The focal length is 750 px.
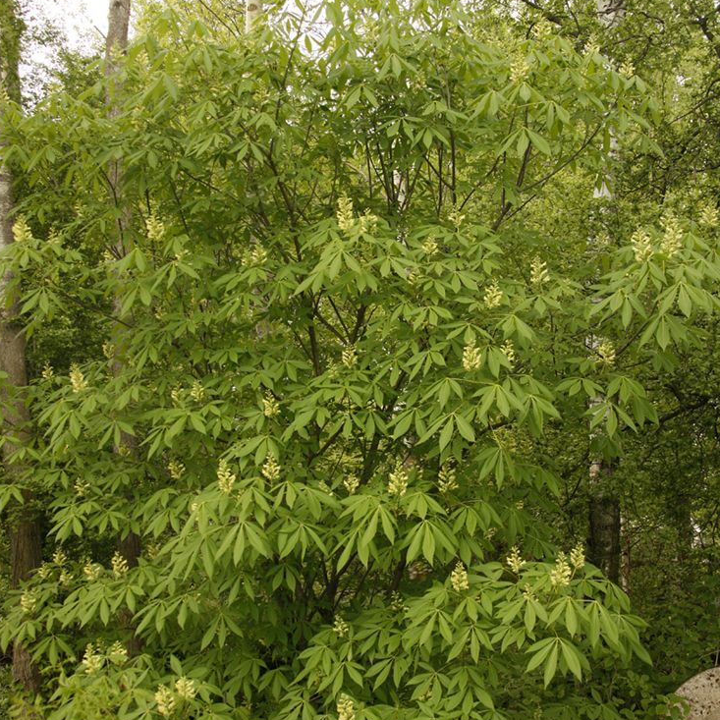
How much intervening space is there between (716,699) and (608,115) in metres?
3.40

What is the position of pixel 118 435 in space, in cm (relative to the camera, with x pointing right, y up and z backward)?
(-113, -35, -352)

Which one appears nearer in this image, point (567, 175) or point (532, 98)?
point (532, 98)

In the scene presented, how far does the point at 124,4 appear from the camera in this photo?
5.26m

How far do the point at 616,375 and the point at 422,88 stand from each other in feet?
5.61

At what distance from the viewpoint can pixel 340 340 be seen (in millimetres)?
4602

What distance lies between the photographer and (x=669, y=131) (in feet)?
19.3

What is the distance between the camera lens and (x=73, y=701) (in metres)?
3.06

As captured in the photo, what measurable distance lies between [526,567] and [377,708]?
884 millimetres

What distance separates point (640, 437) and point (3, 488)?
410 centimetres

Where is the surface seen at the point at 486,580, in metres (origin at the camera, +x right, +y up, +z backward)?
(0.54, -0.93, -3.17)

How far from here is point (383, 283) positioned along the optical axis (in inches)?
142

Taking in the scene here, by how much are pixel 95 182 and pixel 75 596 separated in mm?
2087

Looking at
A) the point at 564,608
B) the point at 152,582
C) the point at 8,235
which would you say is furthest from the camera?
the point at 8,235

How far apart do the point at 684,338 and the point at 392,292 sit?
1297 mm

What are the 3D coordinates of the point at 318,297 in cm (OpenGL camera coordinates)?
(-22, 34, -404)

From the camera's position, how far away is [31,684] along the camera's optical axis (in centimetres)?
491

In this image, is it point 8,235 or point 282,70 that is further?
point 8,235

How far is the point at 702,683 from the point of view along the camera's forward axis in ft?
14.7

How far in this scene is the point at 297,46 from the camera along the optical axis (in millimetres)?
3552

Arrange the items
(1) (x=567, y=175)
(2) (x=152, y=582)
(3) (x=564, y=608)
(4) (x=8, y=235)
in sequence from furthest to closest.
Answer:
(1) (x=567, y=175) > (4) (x=8, y=235) > (2) (x=152, y=582) > (3) (x=564, y=608)

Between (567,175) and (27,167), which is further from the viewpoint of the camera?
(567,175)

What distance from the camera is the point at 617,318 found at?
3422mm
